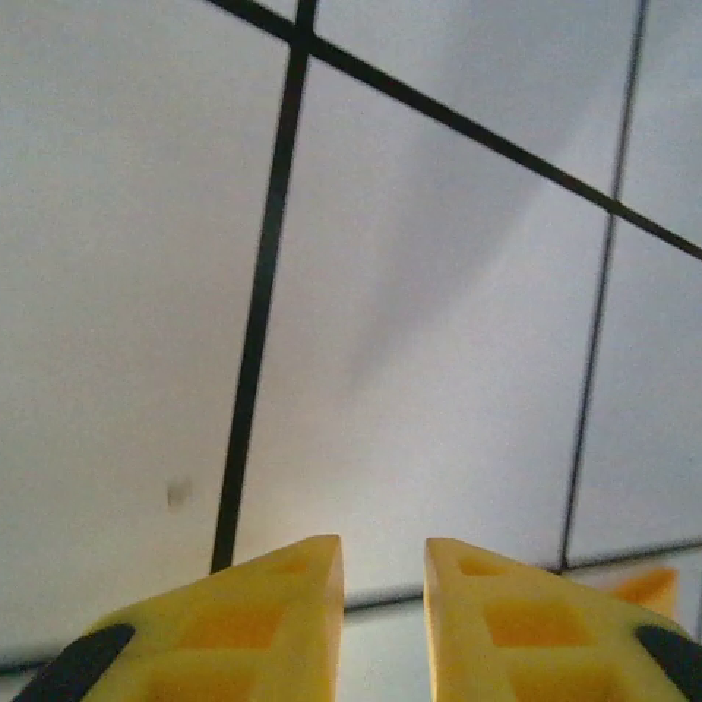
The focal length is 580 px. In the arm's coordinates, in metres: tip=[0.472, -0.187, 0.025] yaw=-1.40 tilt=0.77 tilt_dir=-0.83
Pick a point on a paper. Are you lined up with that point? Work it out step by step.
Paper: at (647, 590)
Going straight down, the gripper lands at: (323, 534)
Gap right in the picture: about 0.122 m
Gap up in the picture: about -0.048 m
Picture right, in the arm's axes = (cos(yaw), sin(yaw)) = (cos(-1.40), sin(-1.40)) = (0.170, -0.985)
Picture up, in the arm's axes = (-sin(yaw), cos(yaw)) = (0.985, 0.170)
Move = gap right * picture right + gap up * picture up = 0.122 * (0.170, -0.985) + (-0.048) * (0.985, 0.170) = (-0.027, -0.128) m
Target = tip + move = (0.472, -0.187) + (-0.027, -0.128) = (0.445, -0.315) m
Length of the move = sqrt((-0.027)^2 + (-0.128)^2) = 0.131 m
Lined up (within 0.02 m)? 0.131 >= 0.02, so no
